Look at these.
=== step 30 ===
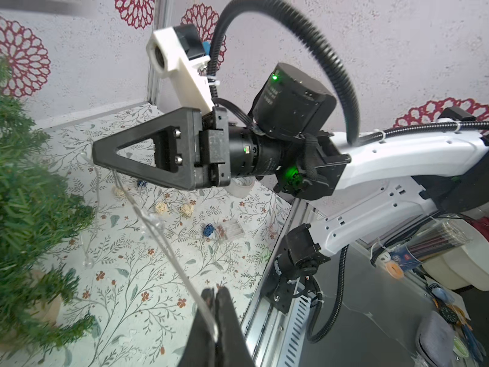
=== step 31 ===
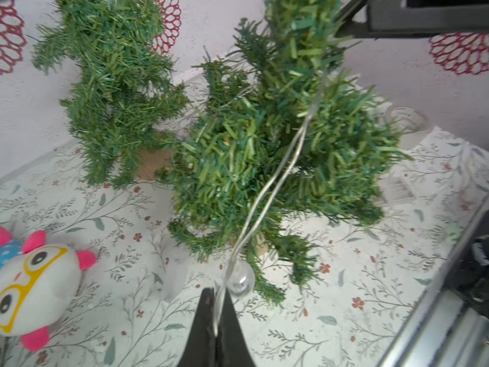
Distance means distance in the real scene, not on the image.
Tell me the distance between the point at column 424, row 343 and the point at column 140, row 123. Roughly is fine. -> about 517 mm
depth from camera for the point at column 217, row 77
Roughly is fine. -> about 198 mm
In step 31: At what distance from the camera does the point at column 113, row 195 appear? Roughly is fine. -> about 417 mm
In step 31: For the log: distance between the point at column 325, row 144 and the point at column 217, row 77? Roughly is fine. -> about 118 mm
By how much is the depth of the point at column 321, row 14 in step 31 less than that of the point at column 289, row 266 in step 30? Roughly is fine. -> 381 mm
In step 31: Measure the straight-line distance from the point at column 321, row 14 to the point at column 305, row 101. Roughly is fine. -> about 45 mm
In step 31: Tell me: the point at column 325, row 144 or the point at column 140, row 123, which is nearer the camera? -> the point at column 325, row 144
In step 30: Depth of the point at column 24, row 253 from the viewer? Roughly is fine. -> about 182 mm
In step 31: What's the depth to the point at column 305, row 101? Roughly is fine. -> about 138 mm
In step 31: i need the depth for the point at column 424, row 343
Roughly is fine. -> about 341 mm
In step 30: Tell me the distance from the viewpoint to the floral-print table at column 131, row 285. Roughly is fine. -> about 382 mm
